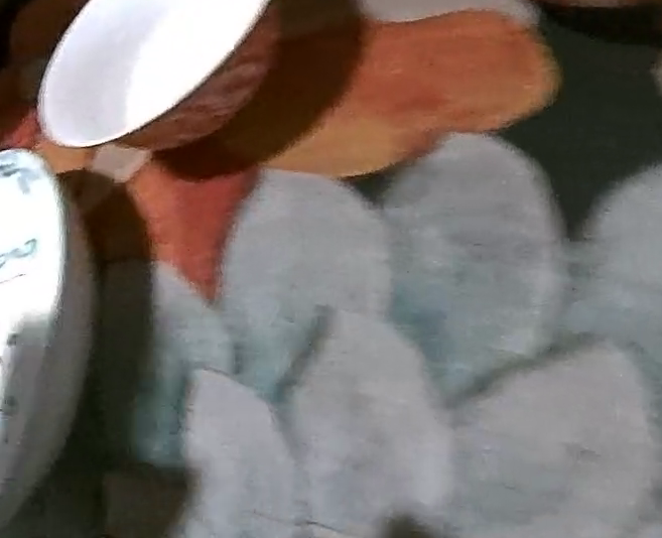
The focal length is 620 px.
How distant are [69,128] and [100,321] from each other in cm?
8.1

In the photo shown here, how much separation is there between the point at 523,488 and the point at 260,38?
0.169 m

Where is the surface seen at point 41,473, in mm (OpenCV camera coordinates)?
(-109, 71, 204)

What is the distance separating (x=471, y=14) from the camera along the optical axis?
0.726 feet

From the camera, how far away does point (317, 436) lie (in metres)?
0.185

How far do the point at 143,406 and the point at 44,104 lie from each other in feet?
0.433

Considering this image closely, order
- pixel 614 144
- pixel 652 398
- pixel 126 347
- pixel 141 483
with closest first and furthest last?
pixel 652 398
pixel 614 144
pixel 141 483
pixel 126 347

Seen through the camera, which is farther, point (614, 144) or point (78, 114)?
point (78, 114)

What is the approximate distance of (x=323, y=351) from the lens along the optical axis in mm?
195

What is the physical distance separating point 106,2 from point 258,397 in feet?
0.629

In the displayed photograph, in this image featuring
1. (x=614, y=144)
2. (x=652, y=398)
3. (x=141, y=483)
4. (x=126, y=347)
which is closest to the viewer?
(x=652, y=398)

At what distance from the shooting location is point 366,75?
0.756ft

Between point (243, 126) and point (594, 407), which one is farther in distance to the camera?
point (243, 126)

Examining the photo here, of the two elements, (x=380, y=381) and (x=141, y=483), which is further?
(x=141, y=483)

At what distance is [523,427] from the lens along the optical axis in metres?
0.159

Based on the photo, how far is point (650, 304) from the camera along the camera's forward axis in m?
0.156

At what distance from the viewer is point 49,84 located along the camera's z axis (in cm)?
24.2

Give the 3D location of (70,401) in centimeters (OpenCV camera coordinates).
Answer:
(-9.6, 4.5, 20.9)

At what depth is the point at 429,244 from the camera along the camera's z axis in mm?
193

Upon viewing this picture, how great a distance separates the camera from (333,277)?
0.668 feet

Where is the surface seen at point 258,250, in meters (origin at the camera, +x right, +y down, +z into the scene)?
(-0.026, -0.007, 0.221)

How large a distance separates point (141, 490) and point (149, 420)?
2.6cm
